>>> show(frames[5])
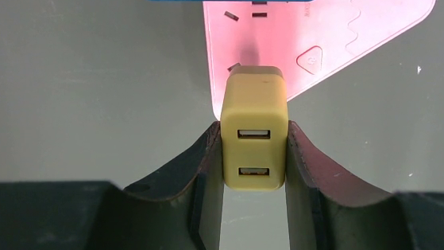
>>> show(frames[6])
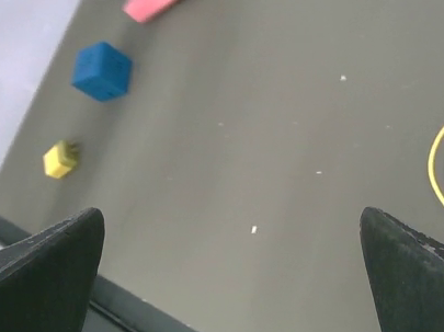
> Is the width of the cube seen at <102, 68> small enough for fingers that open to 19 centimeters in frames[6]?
Yep.
